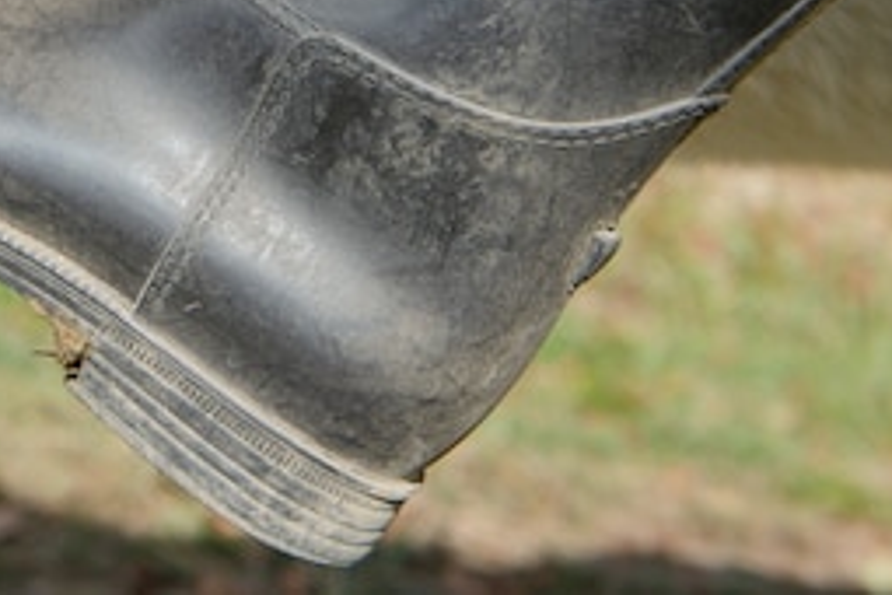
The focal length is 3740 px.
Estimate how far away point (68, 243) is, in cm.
97.8
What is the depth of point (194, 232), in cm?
95.8
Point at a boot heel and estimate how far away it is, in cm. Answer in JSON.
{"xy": [236, 456], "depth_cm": 96.8}
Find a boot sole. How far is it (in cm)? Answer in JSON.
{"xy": [92, 337], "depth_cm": 97.9}
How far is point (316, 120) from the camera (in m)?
0.95
